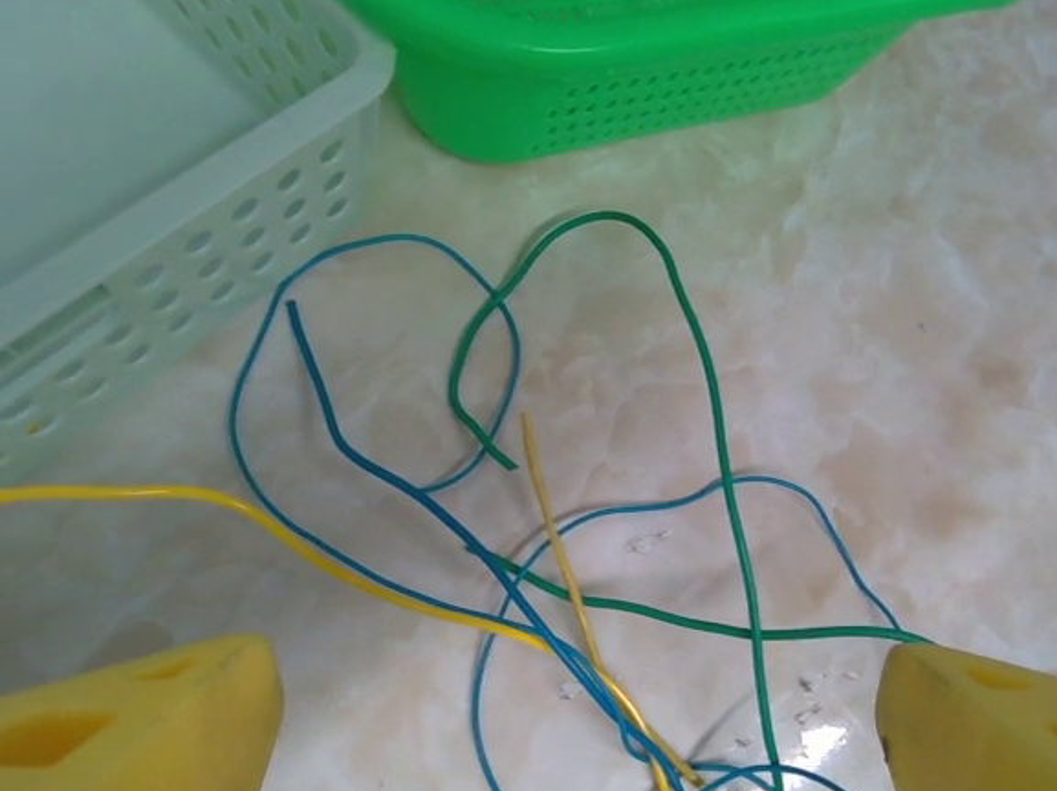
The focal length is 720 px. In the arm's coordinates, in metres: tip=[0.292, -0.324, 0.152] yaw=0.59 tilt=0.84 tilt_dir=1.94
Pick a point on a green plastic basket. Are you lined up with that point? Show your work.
Green plastic basket: pixel (526, 63)
Where the gripper would land if lowered vertically: (471, 677)
Gap right in the image ≈ -0.004 m
Gap up in the image ≈ 0.142 m
Image right, in the arm's axes = (cos(yaw), sin(yaw)) = (cos(0.59), sin(0.59)) = (0.831, 0.556)
Image up, in the arm's axes = (-sin(yaw), cos(yaw)) = (-0.556, 0.831)
Move = gap right * image right + gap up * image up = -0.004 * (0.831, 0.556) + 0.142 * (-0.556, 0.831) = (-0.082, 0.116) m
Goal = tip + move = (0.292, -0.324) + (-0.082, 0.116) = (0.210, -0.208) m
Distance to move = sqrt((-0.082)^2 + 0.116^2) = 0.142 m
Lined up (within 0.02 m)? 0.142 >= 0.02, so no
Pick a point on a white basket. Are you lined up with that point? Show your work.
White basket: pixel (189, 118)
Where the gripper would land if lowered vertically: (471, 677)
Gap right in the image ≈ -0.110 m
Gap up in the image ≈ 0.184 m
Image right, in the arm's axes = (cos(yaw), sin(yaw)) = (cos(0.59), sin(0.59)) = (0.831, 0.556)
Image up, in the arm's axes = (-sin(yaw), cos(yaw)) = (-0.556, 0.831)
Move = gap right * image right + gap up * image up = -0.110 * (0.831, 0.556) + 0.184 * (-0.556, 0.831) = (-0.194, 0.092) m
Goal = tip + move = (0.292, -0.324) + (-0.194, 0.092) = (0.098, -0.232) m
Distance to move = sqrt((-0.194)^2 + 0.092^2) = 0.215 m
Lined up (within 0.02 m)? 0.215 >= 0.02, so no
